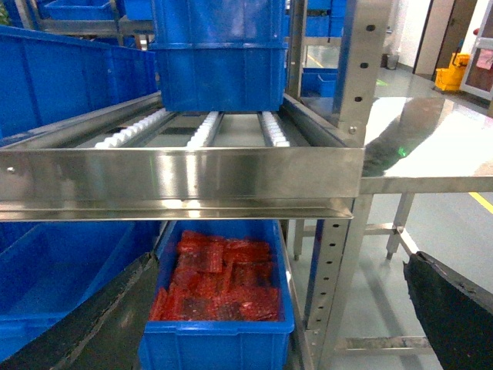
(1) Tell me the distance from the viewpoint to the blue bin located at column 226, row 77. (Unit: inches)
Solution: 31.6
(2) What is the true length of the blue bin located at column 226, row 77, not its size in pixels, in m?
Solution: 0.321
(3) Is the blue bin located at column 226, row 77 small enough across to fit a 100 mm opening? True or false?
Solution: False.
